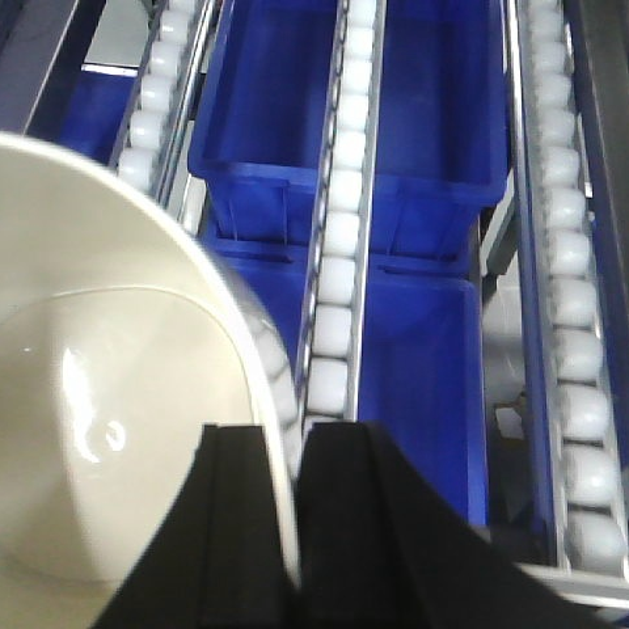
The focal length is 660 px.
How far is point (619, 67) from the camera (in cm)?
49.4
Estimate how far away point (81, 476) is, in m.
0.176
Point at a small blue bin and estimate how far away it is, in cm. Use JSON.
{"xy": [452, 156], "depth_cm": 83.6}
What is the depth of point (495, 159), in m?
0.717
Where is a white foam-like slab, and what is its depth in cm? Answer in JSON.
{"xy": [577, 346], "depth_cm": 38.8}
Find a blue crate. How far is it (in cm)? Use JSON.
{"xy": [419, 374], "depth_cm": 91.3}
